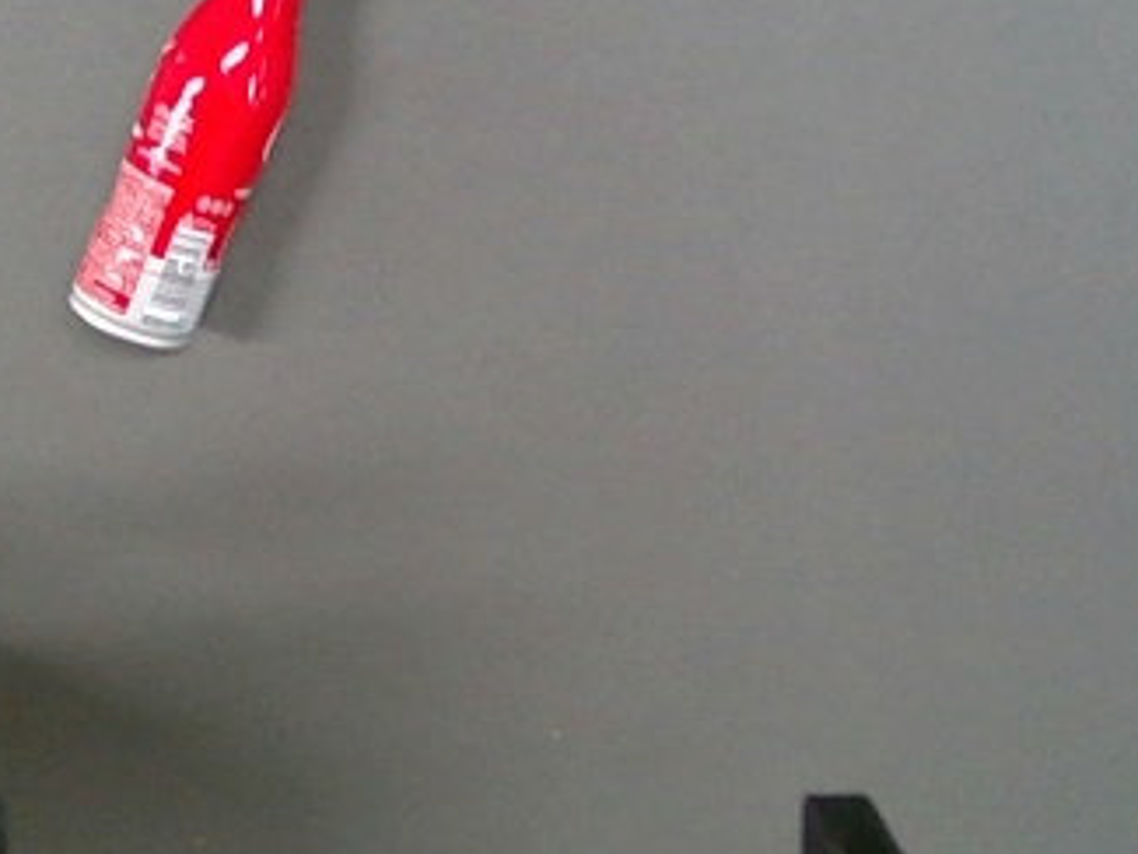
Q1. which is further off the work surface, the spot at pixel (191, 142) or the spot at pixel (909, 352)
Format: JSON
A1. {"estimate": "spot at pixel (191, 142)"}

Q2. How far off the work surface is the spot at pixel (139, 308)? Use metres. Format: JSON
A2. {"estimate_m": 0.048}

